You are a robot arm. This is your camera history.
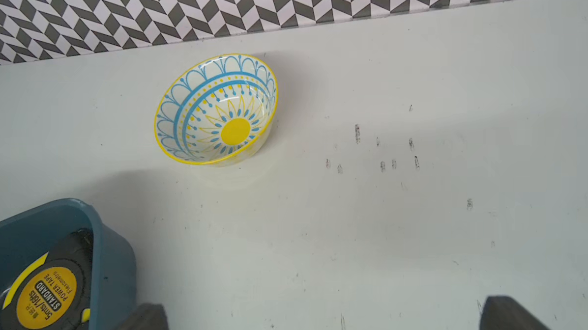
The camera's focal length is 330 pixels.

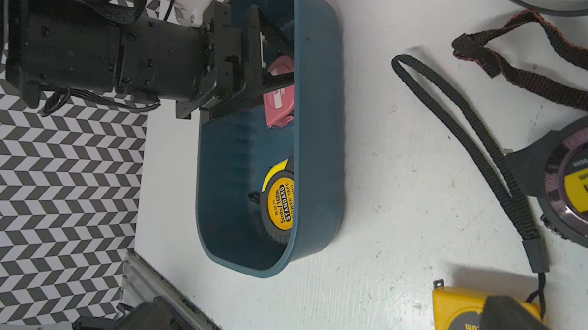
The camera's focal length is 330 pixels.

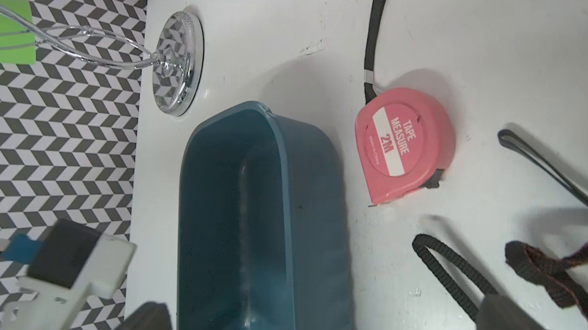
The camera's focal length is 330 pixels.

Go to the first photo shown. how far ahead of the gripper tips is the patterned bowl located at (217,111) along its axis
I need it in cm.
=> 26.6 centimeters
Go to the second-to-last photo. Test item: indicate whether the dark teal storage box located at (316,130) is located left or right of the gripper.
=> right
